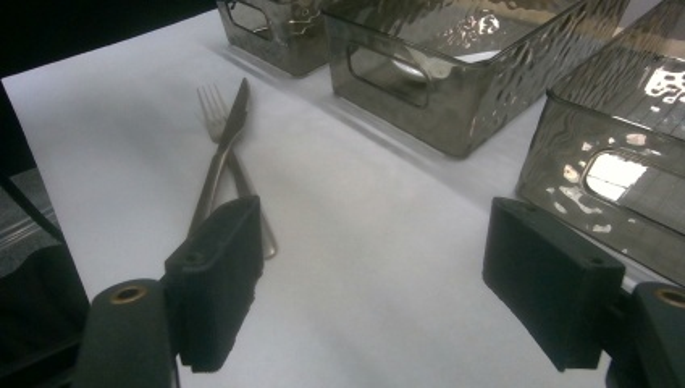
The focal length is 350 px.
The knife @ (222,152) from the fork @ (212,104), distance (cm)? 9.2 centimeters
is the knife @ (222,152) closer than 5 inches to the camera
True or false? false
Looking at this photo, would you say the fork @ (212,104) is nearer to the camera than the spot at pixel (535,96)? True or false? false
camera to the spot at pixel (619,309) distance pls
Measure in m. 0.066 meters
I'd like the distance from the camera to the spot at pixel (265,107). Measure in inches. 13.2 inches
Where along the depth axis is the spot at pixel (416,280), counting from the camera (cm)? 19.9 centimeters
